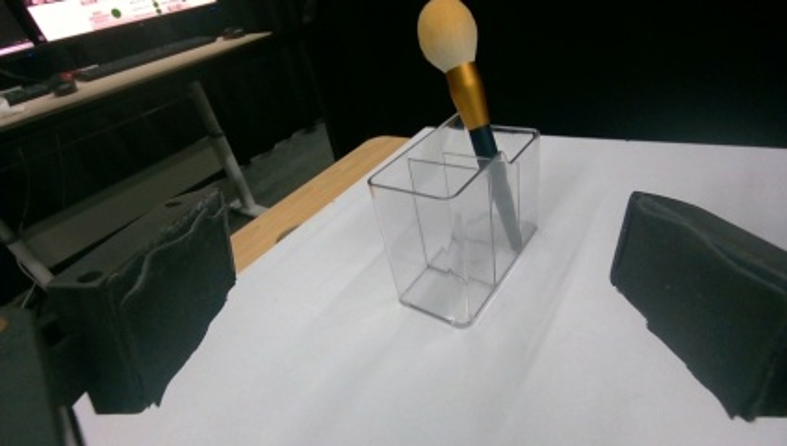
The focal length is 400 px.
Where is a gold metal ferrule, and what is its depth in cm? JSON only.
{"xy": [466, 86], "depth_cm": 29.2}
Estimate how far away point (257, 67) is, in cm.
226.2
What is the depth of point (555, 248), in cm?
31.5
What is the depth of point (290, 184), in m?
2.063
